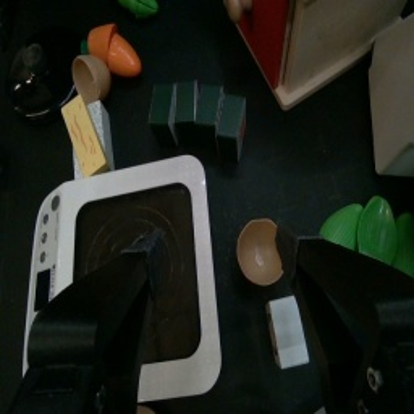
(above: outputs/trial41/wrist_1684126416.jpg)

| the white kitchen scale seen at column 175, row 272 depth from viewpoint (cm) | 24 |
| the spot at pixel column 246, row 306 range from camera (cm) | 24 |
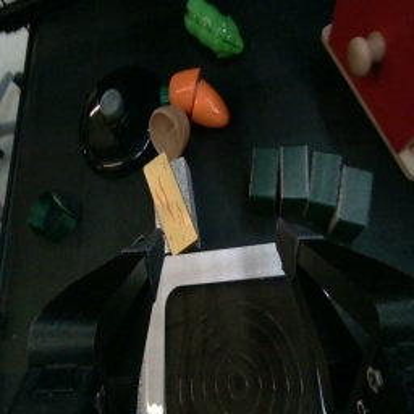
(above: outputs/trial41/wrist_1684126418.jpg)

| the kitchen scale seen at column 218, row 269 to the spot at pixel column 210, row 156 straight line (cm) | 11 |
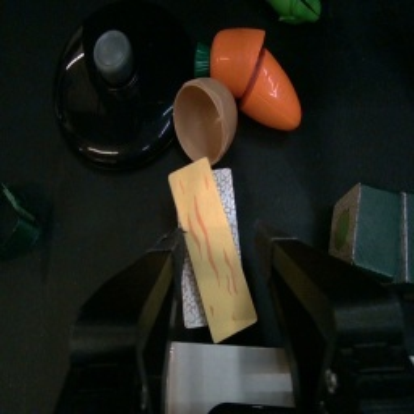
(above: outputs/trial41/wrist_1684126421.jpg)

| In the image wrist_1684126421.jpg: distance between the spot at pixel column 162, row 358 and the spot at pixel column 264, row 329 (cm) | 9 |
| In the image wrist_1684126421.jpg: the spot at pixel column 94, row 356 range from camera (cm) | 7 |
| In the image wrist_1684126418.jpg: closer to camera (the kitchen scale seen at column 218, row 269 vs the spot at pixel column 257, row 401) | spot at pixel column 257, row 401 |
